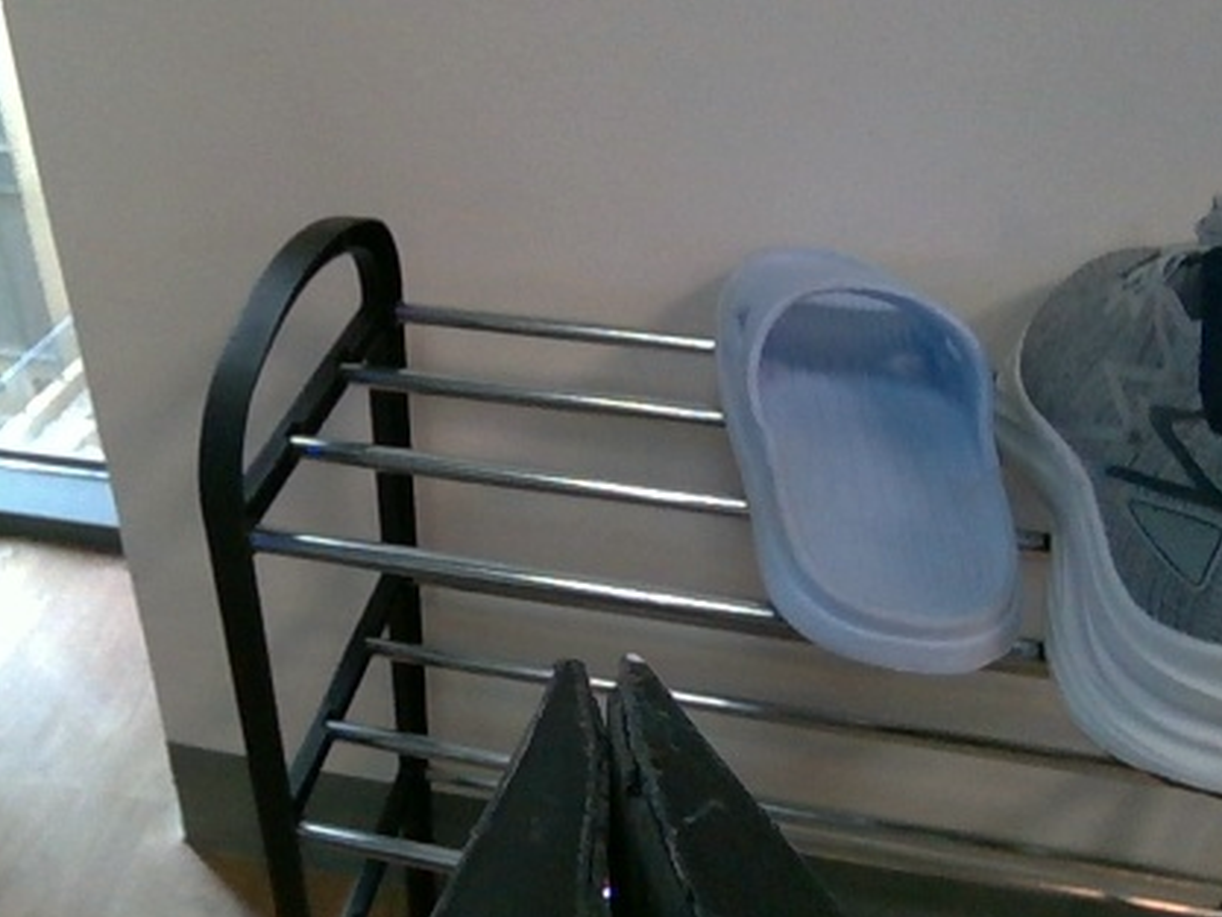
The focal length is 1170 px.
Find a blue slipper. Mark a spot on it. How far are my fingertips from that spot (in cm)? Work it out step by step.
Where the fingertips would meet: at (599, 695), depth ≈ 10.0 cm
Blue slipper: at (871, 467), depth ≈ 40.7 cm
Forward = object depth − fingertip depth = 40.7 − 10.0 = 30.7 cm
Right of the fingertips ≈ 11.9 cm
Down from the fingertips ≈ -1.1 cm
Total distance = √(forward² + right² + down²) = √(30.7² + 11.9² + (-1.1)²) = 32.9 cm
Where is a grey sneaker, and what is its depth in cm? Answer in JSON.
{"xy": [1211, 505], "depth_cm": 29.0}
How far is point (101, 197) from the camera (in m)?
0.595
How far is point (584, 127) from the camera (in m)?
0.512
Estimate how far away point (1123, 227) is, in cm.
48.2
